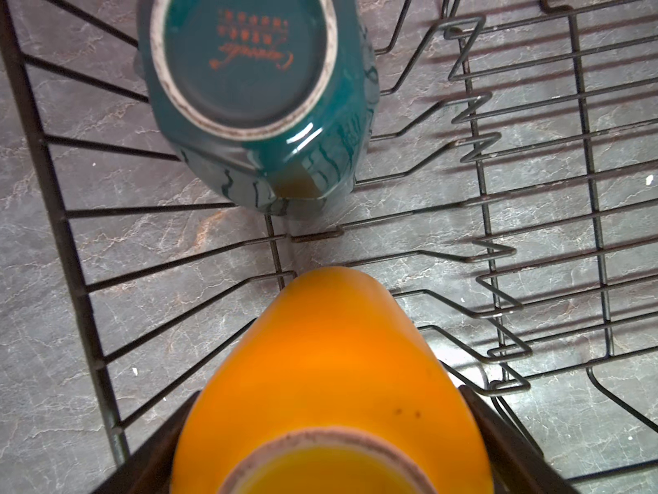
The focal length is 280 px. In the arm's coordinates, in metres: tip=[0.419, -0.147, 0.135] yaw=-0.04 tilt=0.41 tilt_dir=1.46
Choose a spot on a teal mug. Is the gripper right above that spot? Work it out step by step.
Teal mug: pixel (254, 85)
Spot straight below the gripper: (325, 303)
Offset right in the image ≈ -0.020 m
Offset up in the image ≈ 0.089 m
Image right, in the arm's axes = (cos(yaw), sin(yaw)) = (cos(-0.04), sin(-0.04)) = (0.999, -0.040)
Image up, in the arm's axes = (-sin(yaw), cos(yaw)) = (0.040, 0.999)
Move = offset right × image right + offset up × image up = -0.020 × (0.999, -0.040) + 0.089 × (0.040, 0.999) = (-0.016, 0.090) m
Target = tip + move = (0.419, -0.147) + (-0.016, 0.090) = (0.403, -0.057) m
Length of the move = √((-0.016)² + 0.090²) = 0.091 m
Lined up (within 0.02 m)? 0.091 ≥ 0.02, so no
